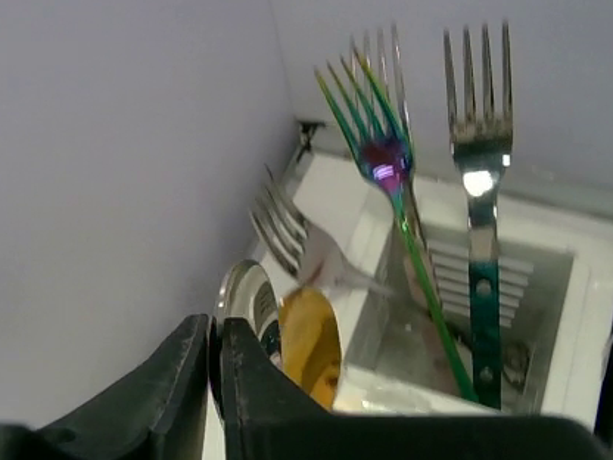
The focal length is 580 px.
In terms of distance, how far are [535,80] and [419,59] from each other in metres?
0.07

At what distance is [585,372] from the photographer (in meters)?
0.22

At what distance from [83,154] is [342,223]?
0.20m

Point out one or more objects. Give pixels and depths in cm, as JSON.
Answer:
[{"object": "gold spoon bowl", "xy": [310, 342], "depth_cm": 18.8}, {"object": "silver spoon bowl", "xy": [246, 286], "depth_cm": 15.2}, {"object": "white caddy", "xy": [597, 269], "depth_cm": 23.8}]

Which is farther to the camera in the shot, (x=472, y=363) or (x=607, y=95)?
(x=607, y=95)

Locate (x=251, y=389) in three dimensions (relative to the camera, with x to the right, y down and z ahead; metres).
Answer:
(-0.009, 0.026, 0.093)

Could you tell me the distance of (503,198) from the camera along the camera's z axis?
417 millimetres

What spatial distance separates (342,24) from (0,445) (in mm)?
391

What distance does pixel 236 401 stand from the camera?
9.0 cm

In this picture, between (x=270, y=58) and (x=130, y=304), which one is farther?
(x=270, y=58)

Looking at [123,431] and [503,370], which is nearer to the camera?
[123,431]

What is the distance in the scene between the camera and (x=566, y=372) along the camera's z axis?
0.714 ft

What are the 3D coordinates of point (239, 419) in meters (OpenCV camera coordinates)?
(-0.010, 0.028, 0.083)

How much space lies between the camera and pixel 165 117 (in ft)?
1.10

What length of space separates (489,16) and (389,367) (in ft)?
0.69

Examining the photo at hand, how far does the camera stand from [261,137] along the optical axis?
448mm

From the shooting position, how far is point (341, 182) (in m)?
0.44

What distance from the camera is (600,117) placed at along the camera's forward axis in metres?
0.37
